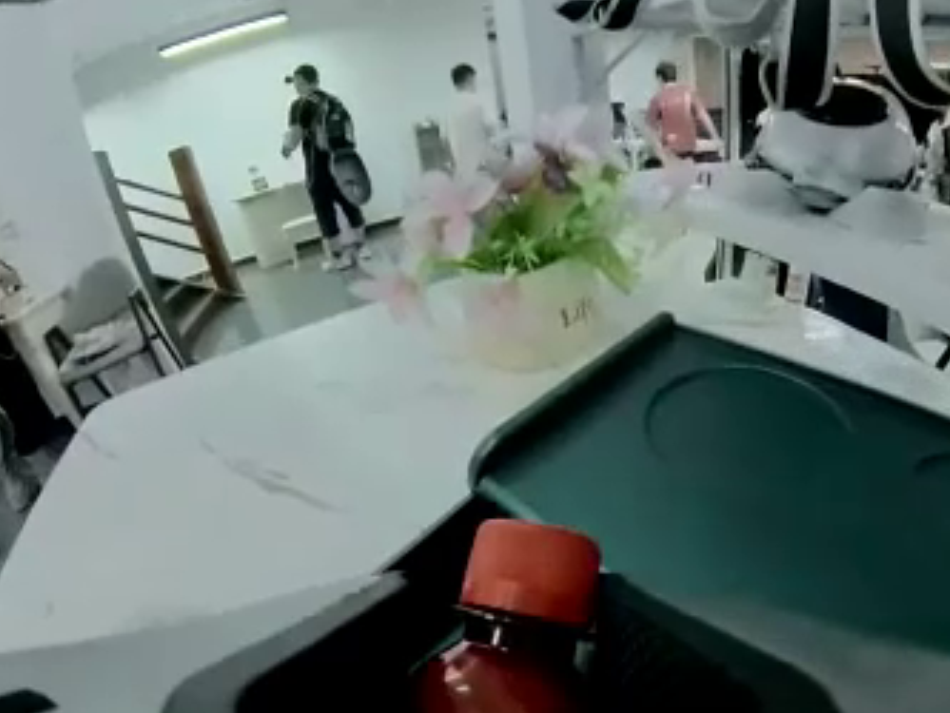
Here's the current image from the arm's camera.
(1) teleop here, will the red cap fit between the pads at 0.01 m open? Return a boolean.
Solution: False
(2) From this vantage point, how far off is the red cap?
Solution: 0.088 m.
